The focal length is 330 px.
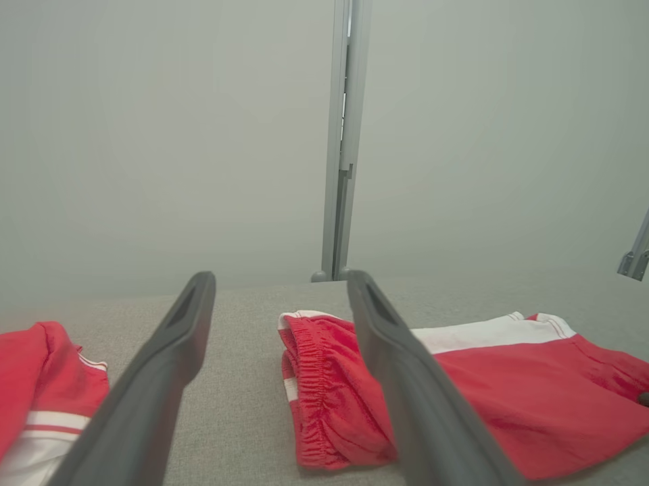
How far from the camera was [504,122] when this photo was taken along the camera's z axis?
841 mm

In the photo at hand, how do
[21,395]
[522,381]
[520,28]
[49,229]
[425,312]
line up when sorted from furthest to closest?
[520,28] > [49,229] > [425,312] > [522,381] > [21,395]

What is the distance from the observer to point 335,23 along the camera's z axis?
2.129ft

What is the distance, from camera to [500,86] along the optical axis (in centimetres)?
80.2

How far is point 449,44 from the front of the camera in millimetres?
732

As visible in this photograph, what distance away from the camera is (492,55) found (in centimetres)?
76.7

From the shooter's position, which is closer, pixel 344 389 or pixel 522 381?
pixel 344 389

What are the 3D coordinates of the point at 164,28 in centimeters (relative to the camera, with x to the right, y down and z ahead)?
(-28.8, -39.2, 56.2)

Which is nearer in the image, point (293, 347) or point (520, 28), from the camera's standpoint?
point (293, 347)

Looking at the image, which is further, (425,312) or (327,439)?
(425,312)

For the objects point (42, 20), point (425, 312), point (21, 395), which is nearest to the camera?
point (21, 395)

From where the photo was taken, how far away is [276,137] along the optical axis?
0.698m

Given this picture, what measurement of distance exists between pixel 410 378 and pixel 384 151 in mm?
768

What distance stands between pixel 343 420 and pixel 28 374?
0.720 ft

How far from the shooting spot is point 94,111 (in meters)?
0.572

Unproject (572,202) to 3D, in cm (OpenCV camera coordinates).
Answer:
(70.0, -11.4, 99.9)

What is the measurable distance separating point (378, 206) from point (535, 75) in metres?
0.477

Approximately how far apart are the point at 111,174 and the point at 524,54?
3.094ft

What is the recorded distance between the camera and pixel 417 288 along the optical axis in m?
0.500

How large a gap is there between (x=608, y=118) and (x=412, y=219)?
59.3 centimetres

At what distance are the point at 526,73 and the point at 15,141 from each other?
3.599 ft

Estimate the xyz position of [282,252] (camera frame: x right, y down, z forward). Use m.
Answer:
(-0.098, 0.023, 0.798)

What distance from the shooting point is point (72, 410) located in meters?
0.217
